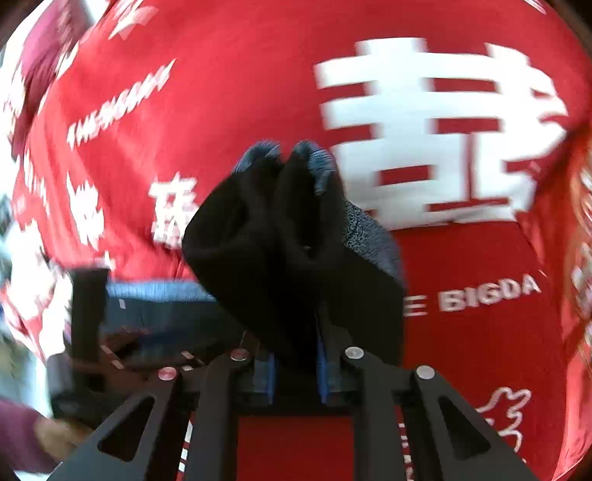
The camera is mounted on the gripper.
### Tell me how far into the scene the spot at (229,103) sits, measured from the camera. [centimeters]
26.2 cm.

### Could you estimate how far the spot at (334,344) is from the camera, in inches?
3.3 in.

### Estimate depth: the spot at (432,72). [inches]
7.4 in.

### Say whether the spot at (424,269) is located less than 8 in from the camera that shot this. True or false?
False.

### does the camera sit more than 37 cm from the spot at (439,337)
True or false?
False.

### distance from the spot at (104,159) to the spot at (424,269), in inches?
24.1 in.

